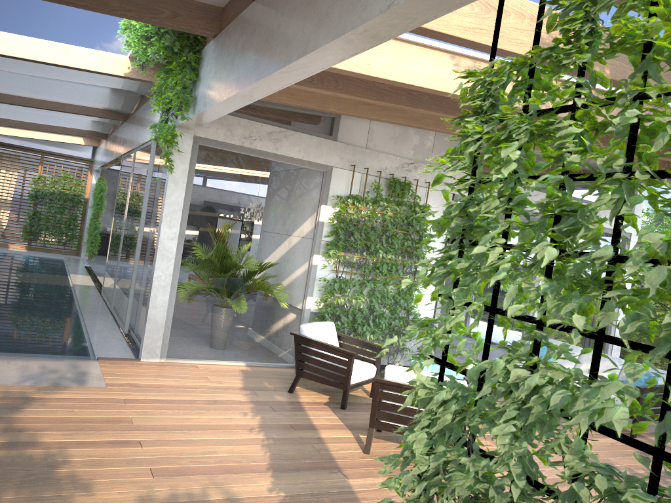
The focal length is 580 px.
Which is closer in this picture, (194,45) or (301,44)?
(301,44)

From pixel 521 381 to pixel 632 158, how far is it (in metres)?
0.66

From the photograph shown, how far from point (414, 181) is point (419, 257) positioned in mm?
1050

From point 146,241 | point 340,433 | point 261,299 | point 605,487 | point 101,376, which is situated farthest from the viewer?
point 146,241

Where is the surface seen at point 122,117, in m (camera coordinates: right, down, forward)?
(-4.19, -2.64, 11.46)

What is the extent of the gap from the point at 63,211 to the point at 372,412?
1627 cm

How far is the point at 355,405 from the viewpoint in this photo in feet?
20.4

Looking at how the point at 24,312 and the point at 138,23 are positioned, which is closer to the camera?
the point at 138,23

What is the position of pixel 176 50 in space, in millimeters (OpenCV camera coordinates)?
(-1556, -1973, 5689)

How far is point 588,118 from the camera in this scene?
64.9 inches

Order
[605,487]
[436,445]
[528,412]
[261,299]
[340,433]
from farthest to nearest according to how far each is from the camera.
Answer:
[261,299], [340,433], [436,445], [528,412], [605,487]

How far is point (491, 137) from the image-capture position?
1.92 m

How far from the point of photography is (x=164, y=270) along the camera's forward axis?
6.67 metres

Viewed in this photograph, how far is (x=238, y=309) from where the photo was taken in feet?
23.5

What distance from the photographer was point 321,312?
7.38 meters

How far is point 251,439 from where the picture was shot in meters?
4.70

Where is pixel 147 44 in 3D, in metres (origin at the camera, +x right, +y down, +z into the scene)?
(-2.02, -2.22, 6.22)

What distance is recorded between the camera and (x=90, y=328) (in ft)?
26.6

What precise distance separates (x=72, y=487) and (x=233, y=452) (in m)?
1.22

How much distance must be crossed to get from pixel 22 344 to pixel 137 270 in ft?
6.17

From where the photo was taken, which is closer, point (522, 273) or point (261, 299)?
point (522, 273)

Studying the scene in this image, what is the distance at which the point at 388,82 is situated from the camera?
5294 mm

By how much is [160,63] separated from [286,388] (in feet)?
13.7
